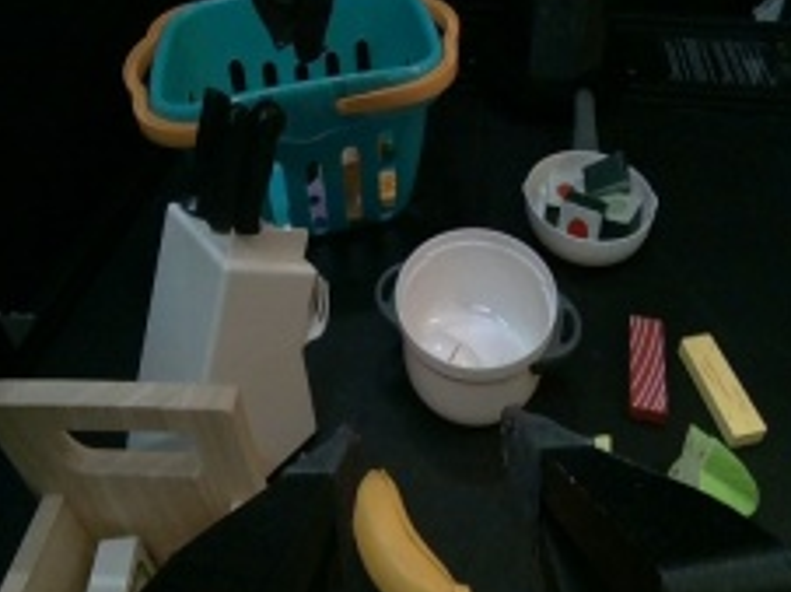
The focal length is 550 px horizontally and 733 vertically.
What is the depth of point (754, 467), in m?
0.363
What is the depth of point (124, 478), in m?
0.273
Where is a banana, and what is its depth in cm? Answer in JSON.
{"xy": [393, 555], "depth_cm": 30.9}
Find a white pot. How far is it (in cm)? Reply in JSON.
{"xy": [477, 313], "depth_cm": 42.6}
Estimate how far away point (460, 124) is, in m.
0.602
